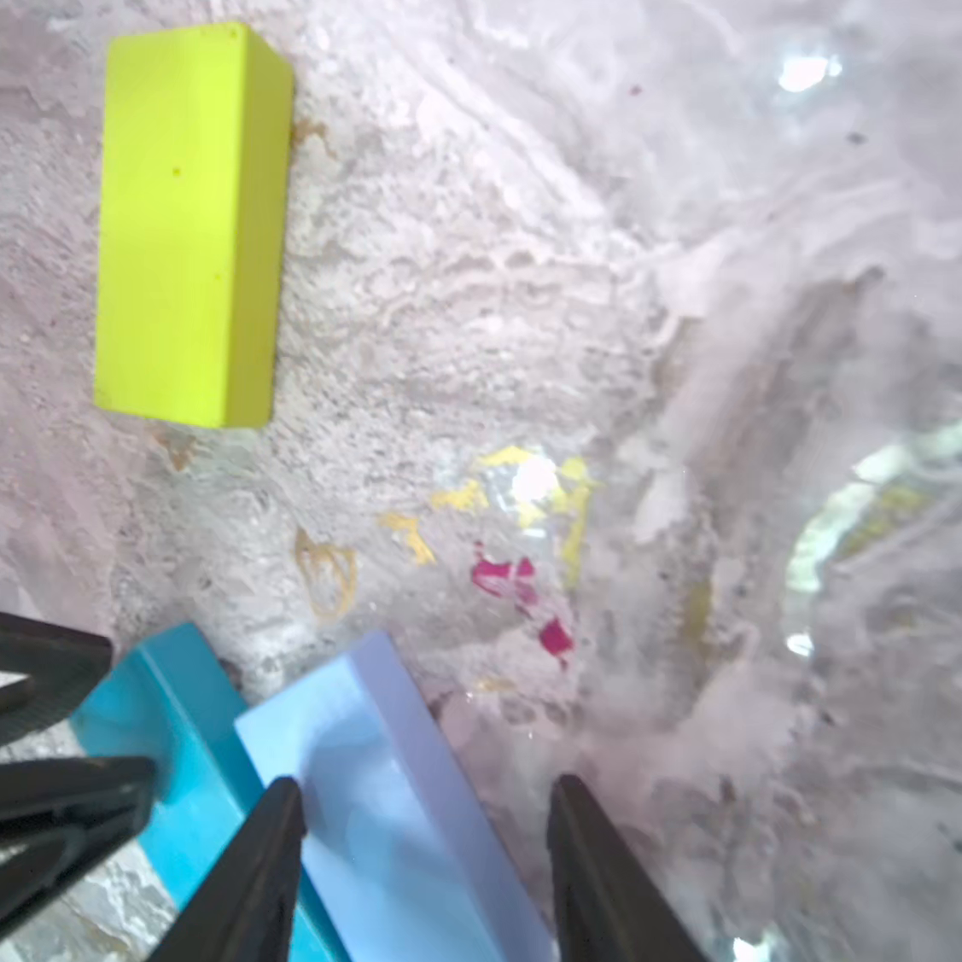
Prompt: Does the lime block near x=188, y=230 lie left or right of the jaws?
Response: Left.

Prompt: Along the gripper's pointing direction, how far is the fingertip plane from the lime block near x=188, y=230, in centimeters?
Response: About 4.2 centimeters.

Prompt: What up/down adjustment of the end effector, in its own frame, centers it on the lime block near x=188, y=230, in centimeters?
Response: Up by 8.0 centimeters.

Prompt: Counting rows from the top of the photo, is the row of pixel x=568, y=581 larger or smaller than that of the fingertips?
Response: Smaller.

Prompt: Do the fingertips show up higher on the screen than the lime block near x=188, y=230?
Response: No.

